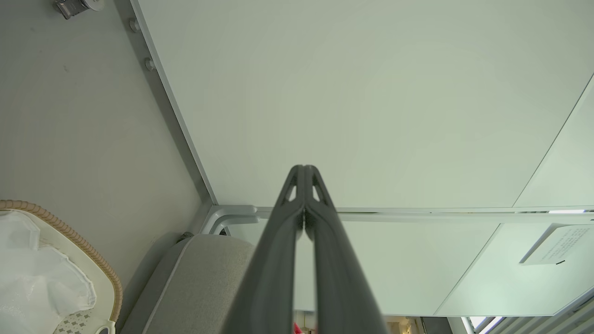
The distance from the basket seen at 69,234 to the spot at pixel 482,32 is 809 millimetres.
The depth of the basket seen at 69,234 is 300 millimetres.
The spot at pixel 462,301 lies at roughly 1199 millimetres from the camera.
Seen from the camera, the spot at pixel 546,235 lies at a depth of 838 millimetres.
The vector from the spot at pixel 347,48 to the spot at pixel 546,235 has a length of 1065 millimetres.
The distance between the camera and the spot at pixel 314,44 comes out to 518 millimetres.
The scene depth at the spot at pixel 347,48 is 516 millimetres.
From the lens, the spot at pixel 251,67 is about 563 millimetres away.
